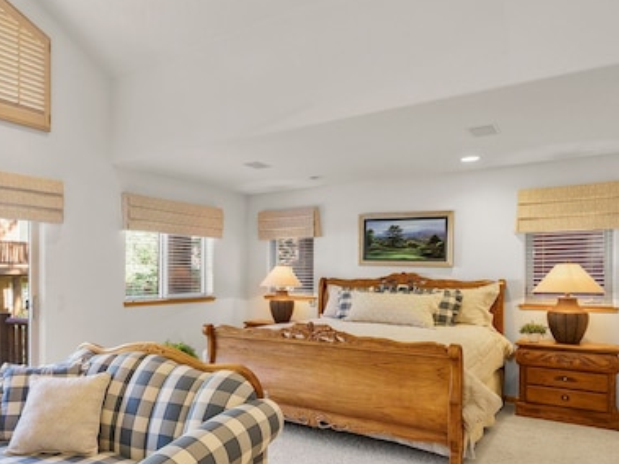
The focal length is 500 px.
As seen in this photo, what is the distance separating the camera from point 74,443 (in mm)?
2003

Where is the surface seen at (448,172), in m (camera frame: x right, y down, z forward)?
(1.37, -0.59, 5.50)

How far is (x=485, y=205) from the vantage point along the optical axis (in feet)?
17.7

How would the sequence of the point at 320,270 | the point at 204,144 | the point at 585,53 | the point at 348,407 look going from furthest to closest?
the point at 320,270 > the point at 204,144 > the point at 348,407 > the point at 585,53

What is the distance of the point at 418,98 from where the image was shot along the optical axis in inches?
129

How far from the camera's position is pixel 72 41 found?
4.32m

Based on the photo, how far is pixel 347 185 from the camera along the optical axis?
610cm

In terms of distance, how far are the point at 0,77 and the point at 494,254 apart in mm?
4731

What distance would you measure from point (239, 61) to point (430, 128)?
1.50 meters

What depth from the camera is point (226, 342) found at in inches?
160

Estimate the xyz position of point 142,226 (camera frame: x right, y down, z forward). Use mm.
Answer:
(-1679, -58, 4856)

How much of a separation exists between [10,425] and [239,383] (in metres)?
1.13

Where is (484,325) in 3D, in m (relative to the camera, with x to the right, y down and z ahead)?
(1.59, 0.89, 4.96)

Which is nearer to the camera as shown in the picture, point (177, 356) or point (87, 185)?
point (177, 356)

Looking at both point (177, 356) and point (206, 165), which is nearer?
point (177, 356)

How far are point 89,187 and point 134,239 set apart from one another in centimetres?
90

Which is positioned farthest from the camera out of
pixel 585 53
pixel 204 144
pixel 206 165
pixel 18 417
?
pixel 206 165

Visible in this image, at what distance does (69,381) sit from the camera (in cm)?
218

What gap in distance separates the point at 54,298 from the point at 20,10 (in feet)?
7.78

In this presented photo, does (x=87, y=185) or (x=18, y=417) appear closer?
(x=18, y=417)

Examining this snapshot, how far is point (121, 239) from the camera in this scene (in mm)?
4705

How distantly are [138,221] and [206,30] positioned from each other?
1.91 meters

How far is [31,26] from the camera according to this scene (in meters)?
3.97
